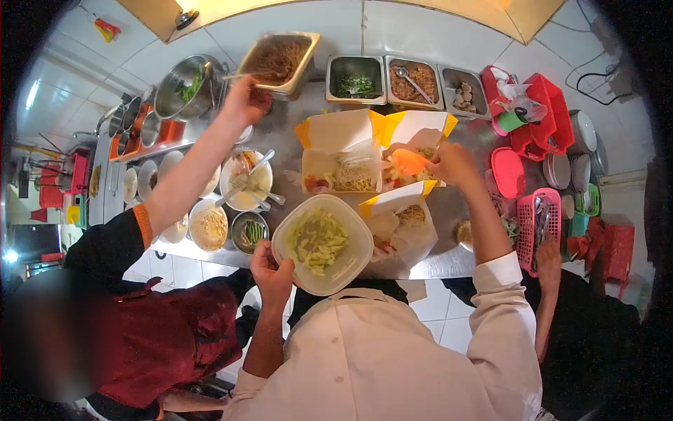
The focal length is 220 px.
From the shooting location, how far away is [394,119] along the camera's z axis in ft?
1.368

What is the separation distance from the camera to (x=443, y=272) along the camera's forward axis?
22.31 inches

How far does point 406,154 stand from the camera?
50.1cm

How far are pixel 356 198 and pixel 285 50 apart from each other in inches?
17.59

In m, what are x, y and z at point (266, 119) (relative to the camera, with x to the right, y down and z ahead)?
(-0.208, -0.295, 0.623)

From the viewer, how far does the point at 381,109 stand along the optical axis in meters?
0.562

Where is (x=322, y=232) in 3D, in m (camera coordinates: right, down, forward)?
(-0.024, 0.053, 0.547)

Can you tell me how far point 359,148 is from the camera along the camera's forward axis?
1.750 ft

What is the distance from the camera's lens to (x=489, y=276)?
0.288 m

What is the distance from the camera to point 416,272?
0.566 metres

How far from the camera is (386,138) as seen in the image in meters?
0.478

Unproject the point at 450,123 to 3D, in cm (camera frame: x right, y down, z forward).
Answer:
(27.2, -20.4, 41.5)

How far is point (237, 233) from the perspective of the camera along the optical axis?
58.4cm

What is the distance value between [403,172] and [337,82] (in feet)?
1.119

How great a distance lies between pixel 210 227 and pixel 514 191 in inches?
38.89
